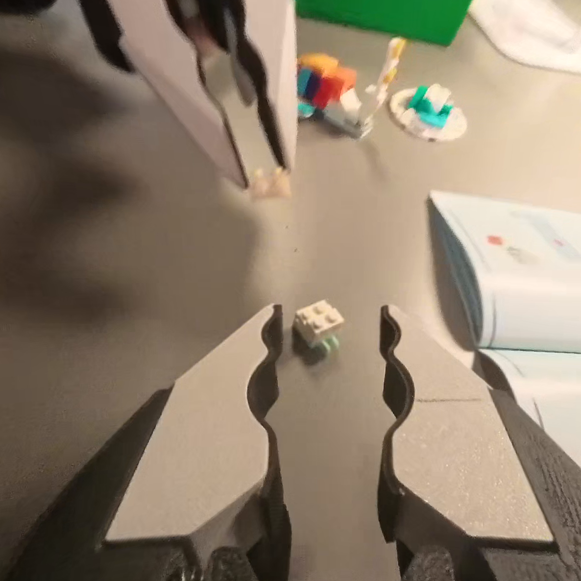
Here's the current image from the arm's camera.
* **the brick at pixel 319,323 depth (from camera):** 17.5 centimetres
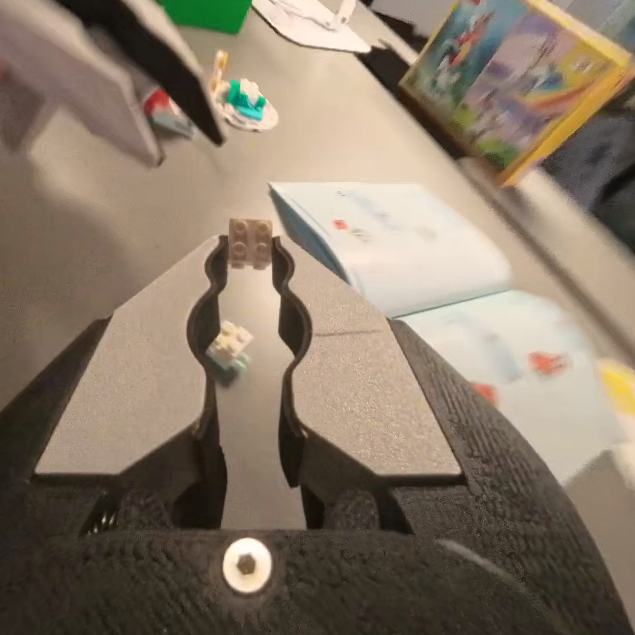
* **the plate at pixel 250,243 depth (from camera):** 14.5 centimetres
